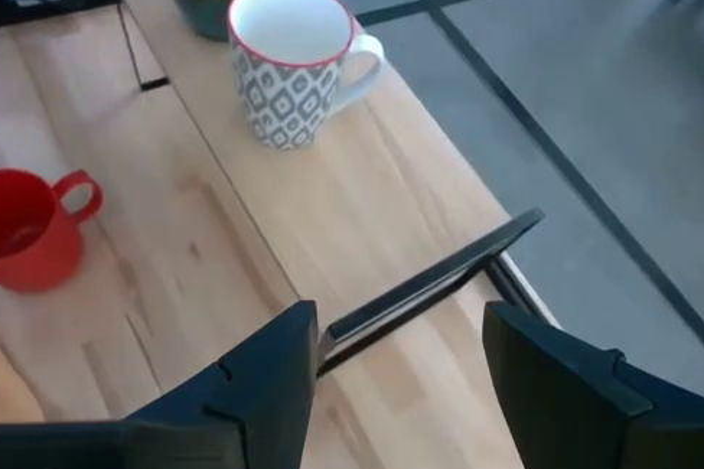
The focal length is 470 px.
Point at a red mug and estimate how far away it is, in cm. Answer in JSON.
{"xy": [3, 225], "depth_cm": 44.1}
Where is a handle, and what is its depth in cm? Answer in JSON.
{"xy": [77, 178], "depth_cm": 43.7}
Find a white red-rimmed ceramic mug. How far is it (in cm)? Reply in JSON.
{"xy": [295, 41], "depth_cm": 30.9}
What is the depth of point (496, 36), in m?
2.059
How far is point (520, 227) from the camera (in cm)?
36.9
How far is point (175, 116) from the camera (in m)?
0.544
